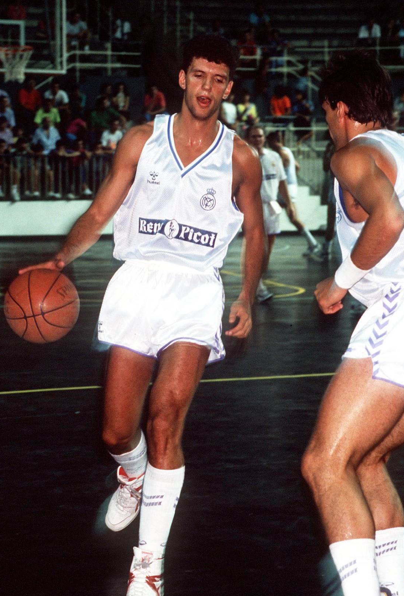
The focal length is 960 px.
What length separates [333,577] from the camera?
3.88 metres

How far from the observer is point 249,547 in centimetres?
421

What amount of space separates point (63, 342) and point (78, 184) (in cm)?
1186

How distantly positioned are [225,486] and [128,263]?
1395 millimetres

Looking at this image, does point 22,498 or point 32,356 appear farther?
point 32,356

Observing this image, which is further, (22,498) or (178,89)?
(178,89)

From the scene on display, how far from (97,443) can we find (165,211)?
2025 mm

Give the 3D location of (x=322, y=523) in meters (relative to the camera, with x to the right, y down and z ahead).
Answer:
(0.41, 0.78, 3.29)

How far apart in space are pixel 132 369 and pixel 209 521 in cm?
87

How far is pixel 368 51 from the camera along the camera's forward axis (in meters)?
3.48

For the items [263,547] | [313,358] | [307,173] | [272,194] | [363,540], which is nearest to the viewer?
[363,540]

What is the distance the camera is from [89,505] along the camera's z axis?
186 inches

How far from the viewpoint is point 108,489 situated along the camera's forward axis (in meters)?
4.99

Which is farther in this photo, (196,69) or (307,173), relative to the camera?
(307,173)

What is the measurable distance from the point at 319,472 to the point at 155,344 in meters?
1.21

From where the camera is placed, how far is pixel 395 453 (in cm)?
572

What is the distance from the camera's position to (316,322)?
10384 millimetres

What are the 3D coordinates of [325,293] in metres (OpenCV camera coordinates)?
(0.45, -0.02, 3.52)

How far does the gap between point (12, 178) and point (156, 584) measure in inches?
670

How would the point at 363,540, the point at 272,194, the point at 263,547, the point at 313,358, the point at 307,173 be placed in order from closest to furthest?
the point at 363,540 → the point at 263,547 → the point at 313,358 → the point at 272,194 → the point at 307,173

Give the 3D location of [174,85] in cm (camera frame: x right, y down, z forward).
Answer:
(-70, -535, 2406)

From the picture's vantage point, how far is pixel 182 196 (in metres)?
4.32

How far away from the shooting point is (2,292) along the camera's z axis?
40.2ft
